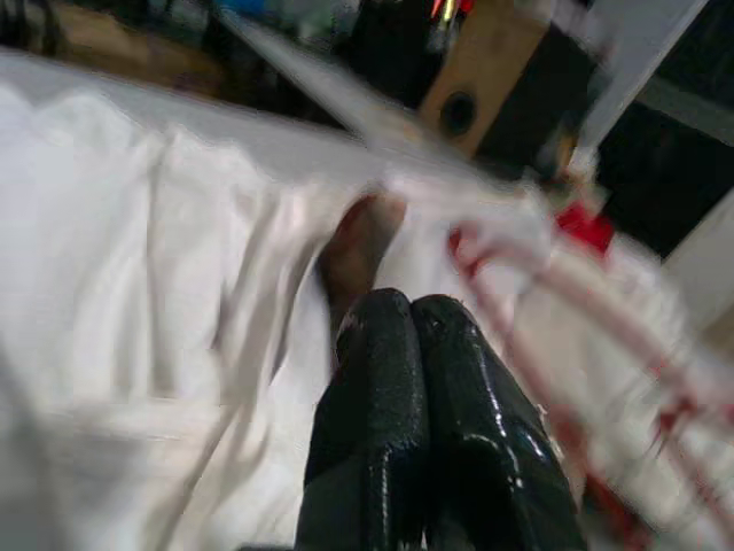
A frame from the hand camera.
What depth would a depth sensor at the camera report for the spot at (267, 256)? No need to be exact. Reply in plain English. Its depth is about 302 millimeters.
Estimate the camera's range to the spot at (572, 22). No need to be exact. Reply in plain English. Roughly 1015 millimeters.
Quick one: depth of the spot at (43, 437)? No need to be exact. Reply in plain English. The camera is 185 millimeters from the spot at (43, 437).
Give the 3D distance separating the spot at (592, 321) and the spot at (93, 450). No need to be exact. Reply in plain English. It's about 313 millimeters.
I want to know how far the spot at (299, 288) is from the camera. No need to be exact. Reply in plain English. 288 millimeters from the camera.
